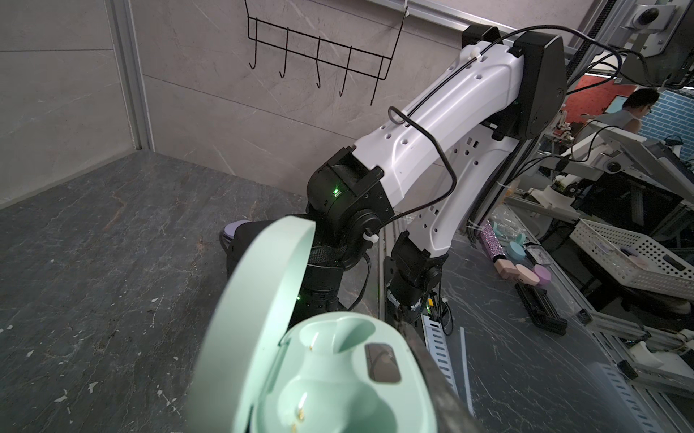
Query: what depth is point (95,240) at
Give it in cm.
Result: 43.2 centimetres
Query: Say the depth of point (174,405). Give it in cm.
Result: 28.9 centimetres
Query: what is distance between point (95,240) and point (374,15)
Give it in cm.
Result: 68.6 centimetres
